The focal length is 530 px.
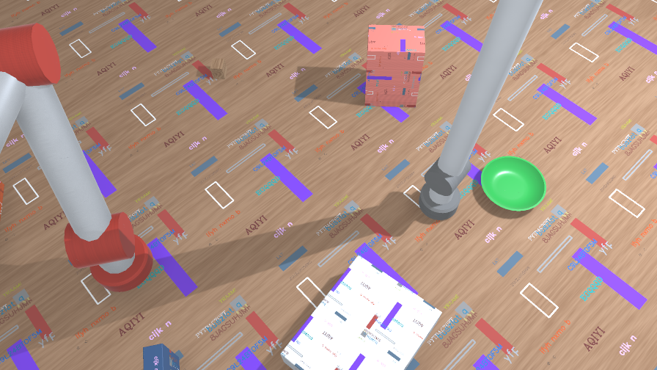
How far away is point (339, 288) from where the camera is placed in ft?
2.660

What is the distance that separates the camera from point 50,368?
0.816m

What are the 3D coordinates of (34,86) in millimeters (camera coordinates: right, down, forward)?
(-357, -119, 640)

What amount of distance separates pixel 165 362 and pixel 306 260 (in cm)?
27.4

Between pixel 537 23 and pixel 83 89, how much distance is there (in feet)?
3.254

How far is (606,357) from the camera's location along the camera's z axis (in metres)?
0.801

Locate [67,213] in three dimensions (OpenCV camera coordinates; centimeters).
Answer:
(-37.2, 4.1, 75.0)

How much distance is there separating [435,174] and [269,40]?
54.5 cm

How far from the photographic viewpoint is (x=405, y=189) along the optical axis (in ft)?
3.153

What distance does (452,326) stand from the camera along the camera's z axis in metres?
0.832

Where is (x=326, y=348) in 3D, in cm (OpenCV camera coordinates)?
(-0.3, 23.7, 76.5)

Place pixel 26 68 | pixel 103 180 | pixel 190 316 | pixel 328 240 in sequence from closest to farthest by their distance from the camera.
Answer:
1. pixel 26 68
2. pixel 190 316
3. pixel 328 240
4. pixel 103 180

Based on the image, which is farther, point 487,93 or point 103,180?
point 103,180

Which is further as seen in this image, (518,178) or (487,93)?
(518,178)

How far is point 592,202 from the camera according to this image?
93.6cm

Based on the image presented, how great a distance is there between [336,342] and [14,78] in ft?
1.774

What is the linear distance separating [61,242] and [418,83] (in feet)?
2.312

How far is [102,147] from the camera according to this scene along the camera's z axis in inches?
40.50

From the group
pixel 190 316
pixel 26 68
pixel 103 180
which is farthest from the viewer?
pixel 103 180

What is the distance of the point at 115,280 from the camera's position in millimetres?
850

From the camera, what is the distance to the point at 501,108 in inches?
41.31

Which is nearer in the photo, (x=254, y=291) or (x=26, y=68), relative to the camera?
(x=26, y=68)

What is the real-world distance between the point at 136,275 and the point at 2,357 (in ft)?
0.776
